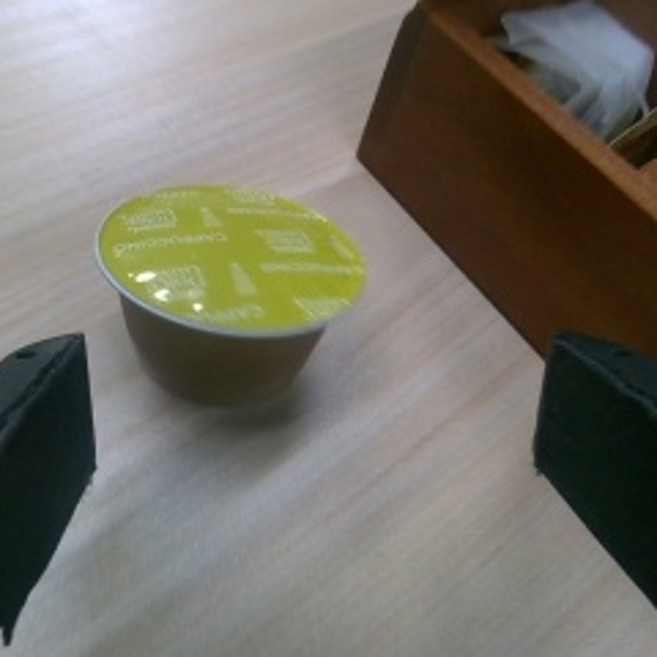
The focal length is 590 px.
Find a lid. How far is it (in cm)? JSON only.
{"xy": [223, 255], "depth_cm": 11.0}
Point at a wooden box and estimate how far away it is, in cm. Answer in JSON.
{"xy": [557, 220], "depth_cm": 13.1}
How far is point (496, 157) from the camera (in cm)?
13.7
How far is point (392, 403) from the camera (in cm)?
14.6
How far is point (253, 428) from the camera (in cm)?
14.0
